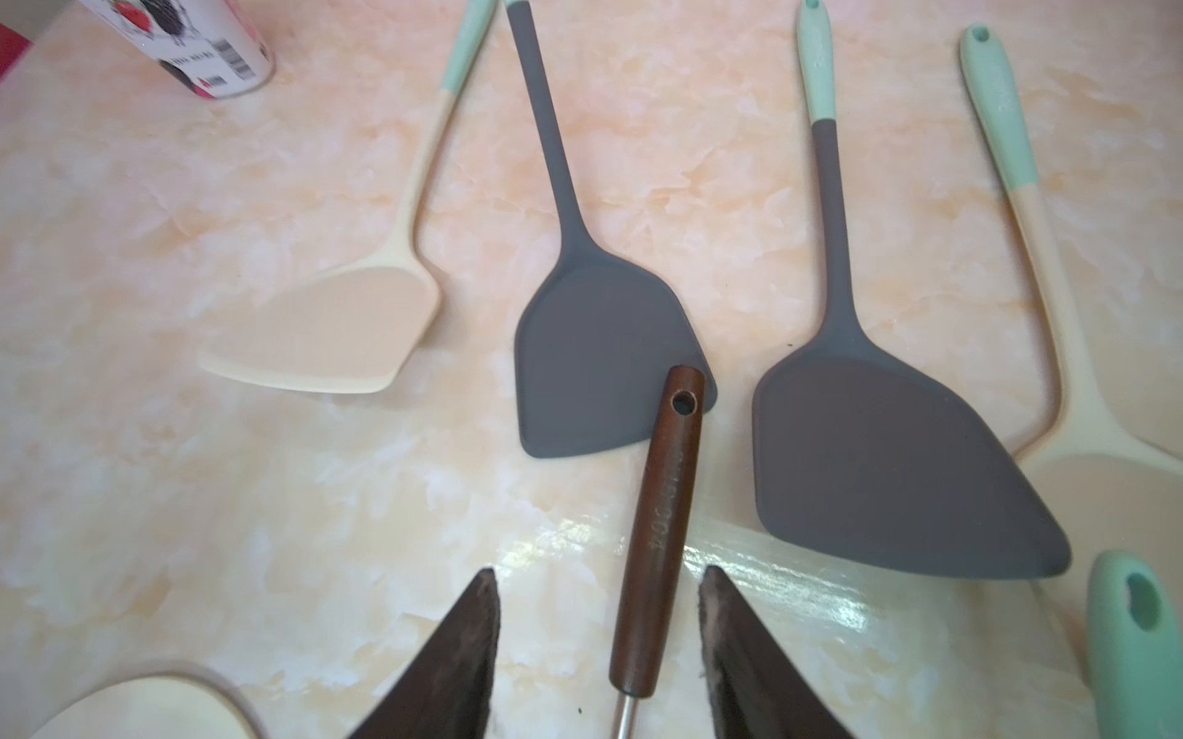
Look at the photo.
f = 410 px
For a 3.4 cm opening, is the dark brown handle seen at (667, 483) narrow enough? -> Yep.
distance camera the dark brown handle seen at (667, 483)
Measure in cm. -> The camera is separated from the dark brown handle seen at (667, 483) by 16 cm.
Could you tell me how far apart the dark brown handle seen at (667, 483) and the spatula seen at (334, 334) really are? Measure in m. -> The estimated distance from the spatula seen at (334, 334) to the dark brown handle seen at (667, 483) is 0.16 m.
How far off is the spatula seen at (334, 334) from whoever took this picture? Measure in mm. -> The distance between the lens and the spatula seen at (334, 334) is 185 mm.
